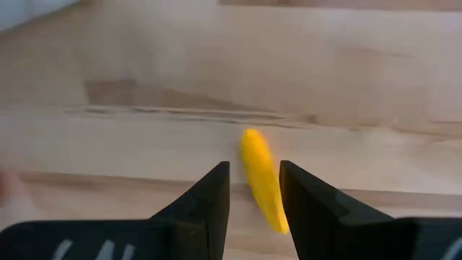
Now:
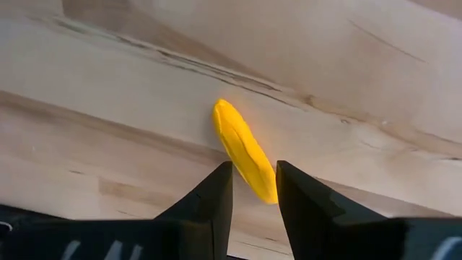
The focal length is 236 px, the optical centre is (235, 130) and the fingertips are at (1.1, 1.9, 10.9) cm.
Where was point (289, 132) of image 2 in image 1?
[303, 152]
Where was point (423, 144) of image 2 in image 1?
[448, 132]
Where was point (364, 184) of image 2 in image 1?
[396, 185]
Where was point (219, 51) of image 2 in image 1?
[221, 98]
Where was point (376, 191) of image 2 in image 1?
[411, 190]
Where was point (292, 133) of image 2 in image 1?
[307, 152]
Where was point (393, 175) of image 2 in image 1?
[424, 169]
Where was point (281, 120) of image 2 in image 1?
[292, 143]
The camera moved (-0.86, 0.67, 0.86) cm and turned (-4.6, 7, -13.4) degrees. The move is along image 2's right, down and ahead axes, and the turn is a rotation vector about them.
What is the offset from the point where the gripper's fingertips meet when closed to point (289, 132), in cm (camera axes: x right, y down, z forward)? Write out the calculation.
Same point in image 1: (303, 152)
Lens distortion: small
Without the rotation = (303, 152) rotated by (4.6, -7, 13.4) degrees = (268, 144)
Parallax in x = 268 - 289 = -21 px
Pixels from centre = 268 - 235 = 33 px
Depth = (focal length * move right - pixels from centre * move ahead) / parallax = (236 * (-0.86) - 33 * 0.86) / (-21) = (-202.96 - 28.38) / (-21) = -231.34 / (-21) = 11.0 cm
Right of the camera = (x - centre x) * depth / focal length = (289 - 235) * 11.0 / 236 = 2.5 cm
Down from the camera = (y - centre y) * depth / focal length = (132 - 130) * 11.0 / 236 = 0.1 cm
Offset = (right, down, depth) - fingertips = (2.5, 0.1, 11.0) - (1.1, 1.9, 10.9) = (1.4, -1.8, 0.1) cm
Between the fingers? maybe
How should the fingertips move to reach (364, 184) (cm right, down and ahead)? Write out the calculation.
Same point in image 1: (396, 185)
Lens distortion: small
Without the rotation = (396, 185) rotated by (4.6, -7, 13.4) degrees = (341, 192)
Parallax in x = 341 - 364 = -23 px
Pixels from centre = 341 - 235 = 106 px
Depth = (focal length * move right - pixels from centre * move ahead) / parallax = (236 * (-0.86) - 106 * 0.86) / (-23) = (-202.96 - 91.16) / (-23) = -294.12 / (-23) = 12.8 cm
Right of the camera = (x - centre x) * depth / focal length = (364 - 235) * 12.8 / 236 = 7.0 cm
Down from the camera = (y - centre y) * depth / focal length = (184 - 130) * 12.8 / 236 = 2.9 cm
Offset = (right, down, depth) - fingertips = (7.0, 2.9, 12.8) - (1.1, 1.9, 10.9) = (5.9, 1.0, 1.9) cm
Between the fingers? no
